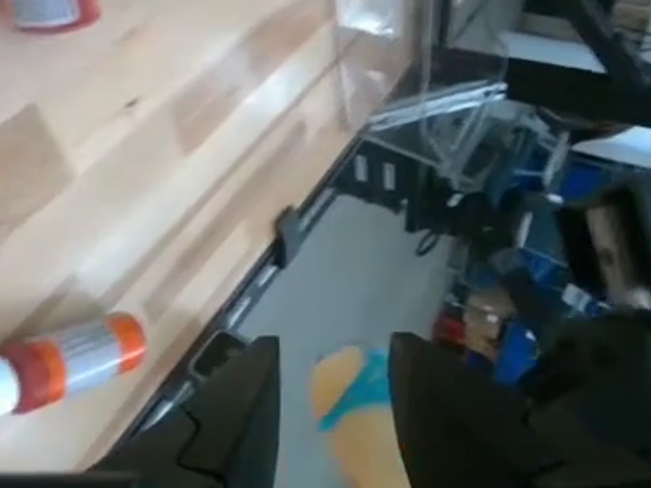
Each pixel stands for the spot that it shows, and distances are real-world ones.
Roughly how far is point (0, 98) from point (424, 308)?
5.50 metres

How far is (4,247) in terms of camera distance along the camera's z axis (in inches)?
9.89

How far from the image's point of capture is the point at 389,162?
2.580ft

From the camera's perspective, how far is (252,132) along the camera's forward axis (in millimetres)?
410

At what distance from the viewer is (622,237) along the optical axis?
158 mm

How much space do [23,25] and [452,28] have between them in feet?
1.78

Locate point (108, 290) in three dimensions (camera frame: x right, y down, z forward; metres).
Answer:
(-0.129, 0.028, 0.325)

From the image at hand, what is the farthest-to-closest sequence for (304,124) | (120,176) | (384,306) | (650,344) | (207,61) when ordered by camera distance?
(384,306)
(304,124)
(207,61)
(120,176)
(650,344)

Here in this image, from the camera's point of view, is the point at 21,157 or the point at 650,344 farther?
the point at 21,157

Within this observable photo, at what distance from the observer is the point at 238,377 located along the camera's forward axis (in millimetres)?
83

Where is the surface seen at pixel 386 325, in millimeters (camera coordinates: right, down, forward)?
(472, 650, 4495)

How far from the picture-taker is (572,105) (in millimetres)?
611

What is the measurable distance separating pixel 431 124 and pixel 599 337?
48.7 cm

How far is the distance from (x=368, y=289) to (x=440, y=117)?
321.7 centimetres

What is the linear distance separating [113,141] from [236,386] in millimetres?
246

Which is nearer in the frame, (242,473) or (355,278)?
(242,473)

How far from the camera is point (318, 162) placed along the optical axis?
0.53 metres

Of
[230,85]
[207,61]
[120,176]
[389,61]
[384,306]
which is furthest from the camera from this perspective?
[384,306]

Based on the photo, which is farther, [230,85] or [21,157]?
[230,85]

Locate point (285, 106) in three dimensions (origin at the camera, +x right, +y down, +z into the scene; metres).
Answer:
(-0.032, -0.106, 0.439)

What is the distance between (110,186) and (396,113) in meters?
0.39

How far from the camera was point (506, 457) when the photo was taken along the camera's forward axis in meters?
0.06

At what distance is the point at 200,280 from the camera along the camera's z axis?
0.41m
